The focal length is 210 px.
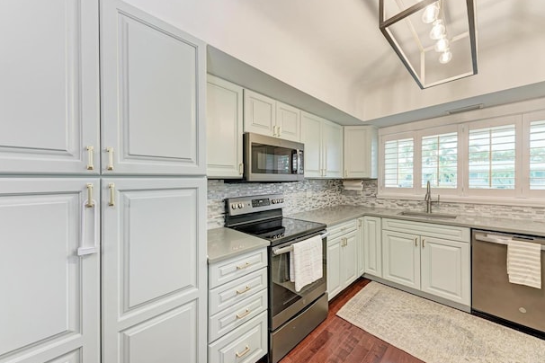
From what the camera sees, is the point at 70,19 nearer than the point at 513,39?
Yes

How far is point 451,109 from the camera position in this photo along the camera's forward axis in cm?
250

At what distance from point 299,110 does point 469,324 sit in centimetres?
261

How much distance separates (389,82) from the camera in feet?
8.71

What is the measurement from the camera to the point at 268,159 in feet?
6.45

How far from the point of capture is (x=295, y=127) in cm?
235

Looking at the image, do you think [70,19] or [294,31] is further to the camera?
[294,31]

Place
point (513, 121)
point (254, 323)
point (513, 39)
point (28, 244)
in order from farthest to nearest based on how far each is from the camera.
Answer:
1. point (513, 121)
2. point (513, 39)
3. point (254, 323)
4. point (28, 244)

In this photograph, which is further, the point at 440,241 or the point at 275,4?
the point at 440,241

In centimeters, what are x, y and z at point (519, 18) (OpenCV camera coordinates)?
(186, -123, 166)

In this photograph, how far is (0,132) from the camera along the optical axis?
0.69m

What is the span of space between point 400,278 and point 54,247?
3.09 m

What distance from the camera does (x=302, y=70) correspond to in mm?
1973

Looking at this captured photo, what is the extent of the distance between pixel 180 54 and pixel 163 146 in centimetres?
51

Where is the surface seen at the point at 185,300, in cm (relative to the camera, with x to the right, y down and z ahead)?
(-47, 64, 115)

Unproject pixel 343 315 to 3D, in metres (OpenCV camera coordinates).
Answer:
(0.69, 1.33, 2.15)

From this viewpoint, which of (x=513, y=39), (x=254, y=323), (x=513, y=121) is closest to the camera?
(x=254, y=323)

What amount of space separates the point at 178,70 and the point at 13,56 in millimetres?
586

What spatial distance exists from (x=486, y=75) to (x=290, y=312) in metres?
2.79

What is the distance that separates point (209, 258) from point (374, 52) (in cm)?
235

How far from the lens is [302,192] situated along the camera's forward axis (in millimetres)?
2923

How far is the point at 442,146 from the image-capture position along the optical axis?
9.22 ft

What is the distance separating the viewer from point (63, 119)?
797mm
